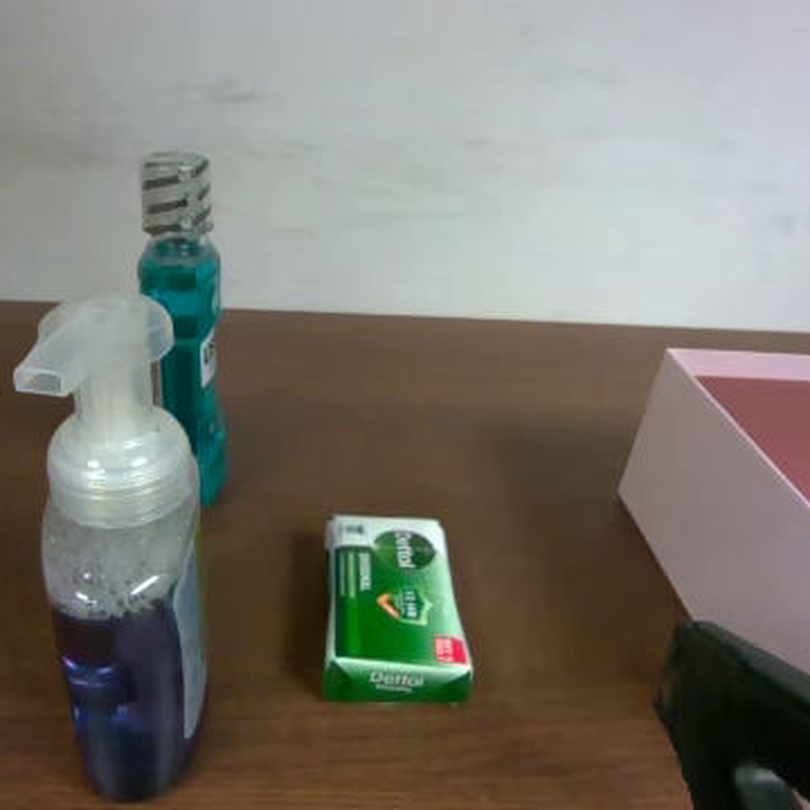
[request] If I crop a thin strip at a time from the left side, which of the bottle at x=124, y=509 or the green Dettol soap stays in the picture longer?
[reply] The green Dettol soap.
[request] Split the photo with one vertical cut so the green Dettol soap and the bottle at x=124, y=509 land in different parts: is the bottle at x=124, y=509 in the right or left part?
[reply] Left.
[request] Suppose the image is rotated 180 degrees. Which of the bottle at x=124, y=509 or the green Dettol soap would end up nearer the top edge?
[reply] The green Dettol soap.
